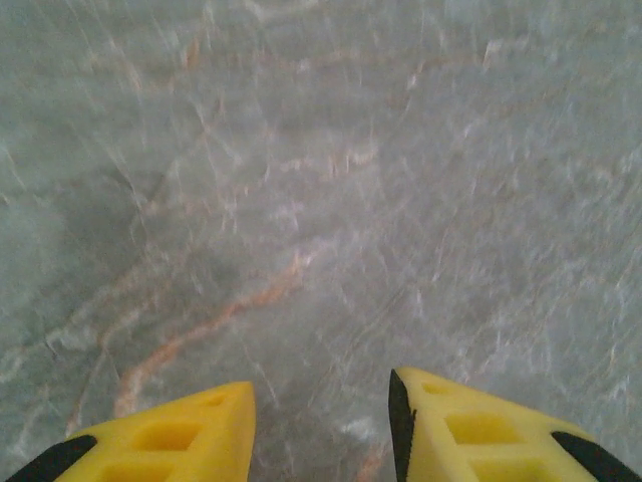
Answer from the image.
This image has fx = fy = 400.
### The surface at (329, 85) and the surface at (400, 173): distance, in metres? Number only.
0.049

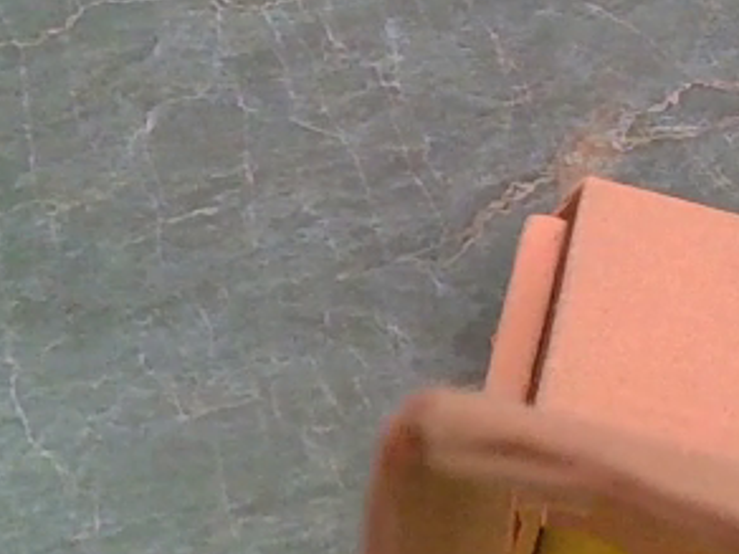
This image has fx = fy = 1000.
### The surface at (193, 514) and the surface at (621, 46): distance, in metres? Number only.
0.121

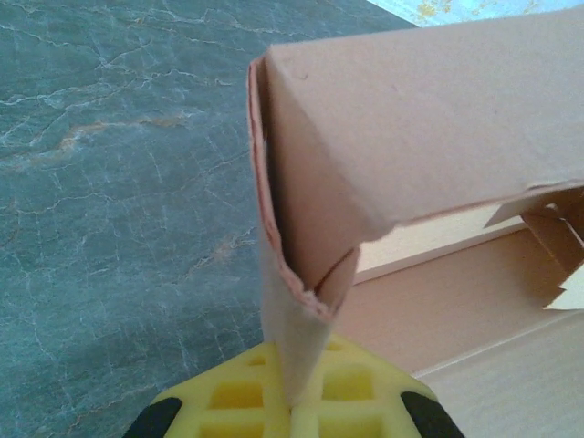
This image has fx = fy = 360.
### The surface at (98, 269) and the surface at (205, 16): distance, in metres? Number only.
0.232

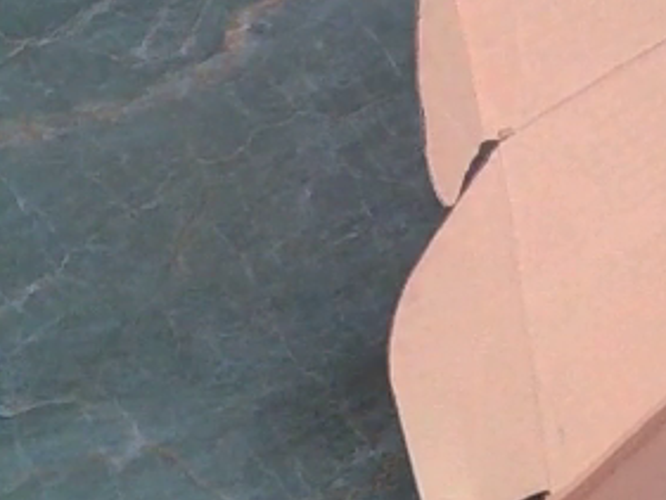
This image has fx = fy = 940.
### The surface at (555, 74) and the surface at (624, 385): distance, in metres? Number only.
0.094

